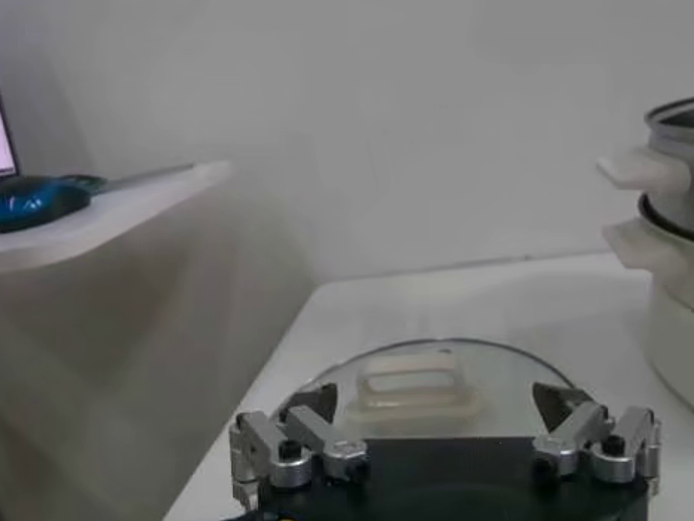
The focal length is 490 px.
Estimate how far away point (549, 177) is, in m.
0.670
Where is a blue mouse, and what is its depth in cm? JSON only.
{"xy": [31, 199], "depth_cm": 37.9}
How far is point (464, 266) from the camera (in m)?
0.727
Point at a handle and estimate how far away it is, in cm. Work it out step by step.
Position in the image: (641, 169)
Endpoints: (599, 169), (688, 169)
Size in pixels = 688 − 599 = 89 px
True size ≈ 6.1 cm
Depth = focal length × true size / size in pixels = 490 × 6.1 / 89 = 33.6 cm
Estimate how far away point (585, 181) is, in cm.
66.8
